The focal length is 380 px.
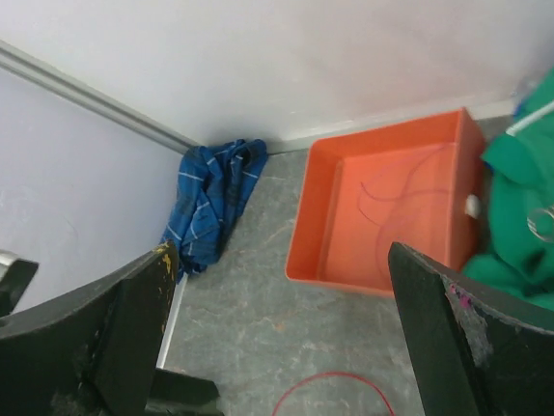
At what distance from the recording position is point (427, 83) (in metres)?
0.42

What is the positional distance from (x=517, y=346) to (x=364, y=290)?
31.5cm

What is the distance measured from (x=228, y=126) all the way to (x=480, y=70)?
0.41 m

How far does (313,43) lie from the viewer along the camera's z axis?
401mm

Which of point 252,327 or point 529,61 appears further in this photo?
point 252,327

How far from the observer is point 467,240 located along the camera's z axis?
1.100 feet

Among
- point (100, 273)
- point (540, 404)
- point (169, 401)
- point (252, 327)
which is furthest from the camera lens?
point (100, 273)

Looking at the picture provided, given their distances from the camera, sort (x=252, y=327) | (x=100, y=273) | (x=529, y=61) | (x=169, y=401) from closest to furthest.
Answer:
(x=169, y=401), (x=529, y=61), (x=252, y=327), (x=100, y=273)

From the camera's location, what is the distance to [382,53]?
38.9cm

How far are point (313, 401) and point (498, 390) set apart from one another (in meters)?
0.41

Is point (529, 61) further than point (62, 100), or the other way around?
point (62, 100)

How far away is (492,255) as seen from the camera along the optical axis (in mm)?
309

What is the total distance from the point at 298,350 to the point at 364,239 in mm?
162

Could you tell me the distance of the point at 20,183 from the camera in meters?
0.59

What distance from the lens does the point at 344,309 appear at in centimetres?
44.7

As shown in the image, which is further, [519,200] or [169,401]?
[519,200]

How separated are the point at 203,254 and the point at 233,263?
5.7 centimetres

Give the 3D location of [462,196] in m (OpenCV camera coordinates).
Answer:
(0.170, -0.011, 0.339)

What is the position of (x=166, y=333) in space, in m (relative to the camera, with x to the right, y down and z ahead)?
(-0.201, 0.229, 0.696)

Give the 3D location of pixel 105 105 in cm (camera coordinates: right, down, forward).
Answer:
(-29.9, -17.9, 66.1)

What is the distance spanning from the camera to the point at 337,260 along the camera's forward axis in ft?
1.56

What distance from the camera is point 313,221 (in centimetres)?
48.3

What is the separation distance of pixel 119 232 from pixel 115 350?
0.65 metres
